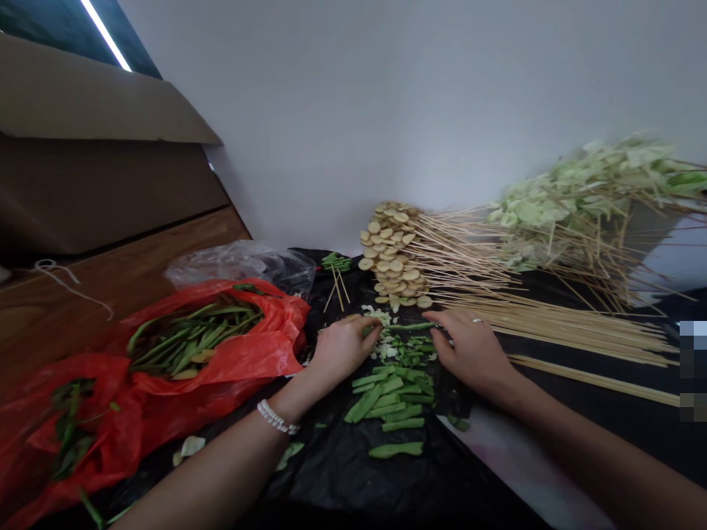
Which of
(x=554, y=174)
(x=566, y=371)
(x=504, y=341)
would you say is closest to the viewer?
(x=566, y=371)

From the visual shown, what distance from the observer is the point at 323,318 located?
1.471ft

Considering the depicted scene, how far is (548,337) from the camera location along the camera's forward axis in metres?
0.329

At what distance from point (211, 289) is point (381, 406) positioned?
35.3 centimetres

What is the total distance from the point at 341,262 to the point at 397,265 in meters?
0.199

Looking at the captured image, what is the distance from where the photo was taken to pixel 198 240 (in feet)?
1.922

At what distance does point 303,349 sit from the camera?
14.86 inches

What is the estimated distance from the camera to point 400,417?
0.849ft

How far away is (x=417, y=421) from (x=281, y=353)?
0.639 ft

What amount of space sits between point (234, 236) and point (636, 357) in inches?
35.85

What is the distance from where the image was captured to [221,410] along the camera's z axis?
11.93 inches

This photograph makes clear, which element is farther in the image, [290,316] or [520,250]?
[520,250]

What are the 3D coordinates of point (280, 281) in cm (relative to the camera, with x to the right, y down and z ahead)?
(-17.0, 5.1, 56.6)

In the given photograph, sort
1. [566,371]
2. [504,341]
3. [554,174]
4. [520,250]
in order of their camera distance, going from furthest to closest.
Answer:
[520,250] > [554,174] > [504,341] > [566,371]

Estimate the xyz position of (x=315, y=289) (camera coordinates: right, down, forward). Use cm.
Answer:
(-8.3, 7.2, 52.8)

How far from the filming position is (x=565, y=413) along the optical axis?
0.612ft

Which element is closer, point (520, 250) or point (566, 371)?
point (566, 371)

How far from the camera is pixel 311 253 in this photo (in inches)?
27.97

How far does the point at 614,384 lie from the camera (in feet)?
0.804

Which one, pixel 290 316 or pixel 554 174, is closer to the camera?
pixel 290 316

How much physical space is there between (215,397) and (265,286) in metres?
0.218

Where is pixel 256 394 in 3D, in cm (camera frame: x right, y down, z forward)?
(-12.7, 22.8, 31.7)

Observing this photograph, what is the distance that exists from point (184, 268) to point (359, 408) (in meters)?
0.436
